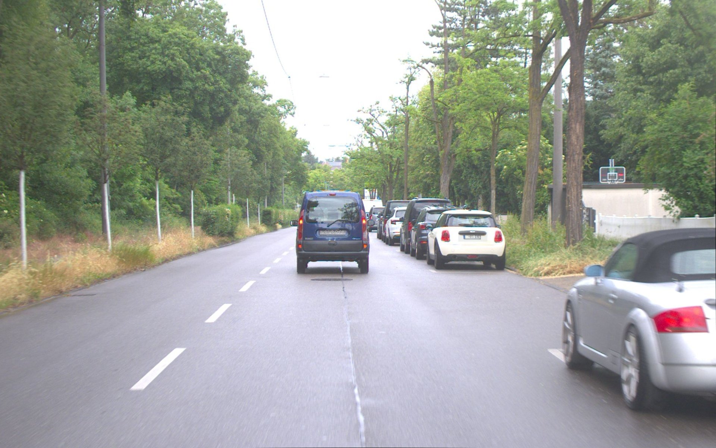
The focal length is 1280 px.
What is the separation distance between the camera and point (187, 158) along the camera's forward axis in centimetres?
4097

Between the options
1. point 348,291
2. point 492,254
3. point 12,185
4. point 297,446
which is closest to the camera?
point 297,446

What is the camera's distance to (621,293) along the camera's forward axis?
396 inches

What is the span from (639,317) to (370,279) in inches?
650

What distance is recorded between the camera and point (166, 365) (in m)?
12.0

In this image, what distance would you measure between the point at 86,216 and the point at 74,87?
3437cm

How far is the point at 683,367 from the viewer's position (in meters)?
8.82

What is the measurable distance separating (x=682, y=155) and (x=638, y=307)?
24273 millimetres

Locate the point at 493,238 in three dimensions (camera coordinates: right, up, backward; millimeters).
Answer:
(3280, -459, -30424)

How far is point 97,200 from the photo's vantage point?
6681 cm

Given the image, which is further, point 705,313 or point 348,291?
point 348,291

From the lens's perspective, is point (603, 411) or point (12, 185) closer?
point (603, 411)

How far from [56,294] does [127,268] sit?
721 centimetres

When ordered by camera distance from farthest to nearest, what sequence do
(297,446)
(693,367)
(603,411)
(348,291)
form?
(348,291) → (603,411) → (693,367) → (297,446)

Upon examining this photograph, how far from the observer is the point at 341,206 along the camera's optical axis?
27362 millimetres

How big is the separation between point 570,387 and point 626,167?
145 feet

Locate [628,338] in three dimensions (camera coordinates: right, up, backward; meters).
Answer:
(2.13, -0.92, -9.97)

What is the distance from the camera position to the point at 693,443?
27.4ft

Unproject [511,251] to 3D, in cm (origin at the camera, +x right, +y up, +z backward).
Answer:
(373, -75, -3060)

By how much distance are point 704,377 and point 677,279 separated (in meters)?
1.09

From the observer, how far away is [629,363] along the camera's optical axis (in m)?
9.91

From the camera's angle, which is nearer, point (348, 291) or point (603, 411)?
point (603, 411)

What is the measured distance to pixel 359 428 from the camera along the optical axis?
28.4ft
